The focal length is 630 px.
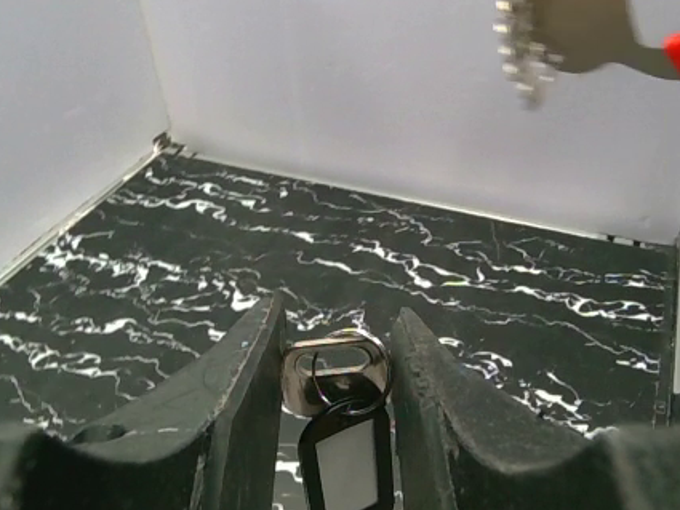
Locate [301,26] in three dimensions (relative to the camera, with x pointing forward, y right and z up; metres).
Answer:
(0.770, -0.047, 0.283)

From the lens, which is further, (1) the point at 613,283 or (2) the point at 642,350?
(1) the point at 613,283

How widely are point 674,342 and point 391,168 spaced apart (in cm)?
40.9

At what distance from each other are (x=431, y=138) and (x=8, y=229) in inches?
21.14

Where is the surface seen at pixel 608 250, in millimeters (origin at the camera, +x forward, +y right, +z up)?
(711, 307, 6)

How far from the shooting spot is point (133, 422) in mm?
77

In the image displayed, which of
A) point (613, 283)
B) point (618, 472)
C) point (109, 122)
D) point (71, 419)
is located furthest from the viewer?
point (109, 122)

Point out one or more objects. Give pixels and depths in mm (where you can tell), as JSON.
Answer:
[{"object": "black tag", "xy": [344, 480], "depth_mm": 136}, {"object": "keyring", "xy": [343, 432]}]

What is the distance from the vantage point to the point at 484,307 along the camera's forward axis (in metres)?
0.652

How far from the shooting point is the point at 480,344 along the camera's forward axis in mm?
615

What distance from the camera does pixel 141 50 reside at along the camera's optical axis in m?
0.898

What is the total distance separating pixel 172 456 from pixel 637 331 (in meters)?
0.640

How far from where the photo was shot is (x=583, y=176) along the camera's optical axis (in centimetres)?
73.9

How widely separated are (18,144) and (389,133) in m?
0.460

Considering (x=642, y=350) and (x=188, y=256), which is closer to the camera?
(x=642, y=350)

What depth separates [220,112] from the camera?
0.925 m

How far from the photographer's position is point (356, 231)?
30.15 inches

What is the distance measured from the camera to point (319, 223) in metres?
0.782
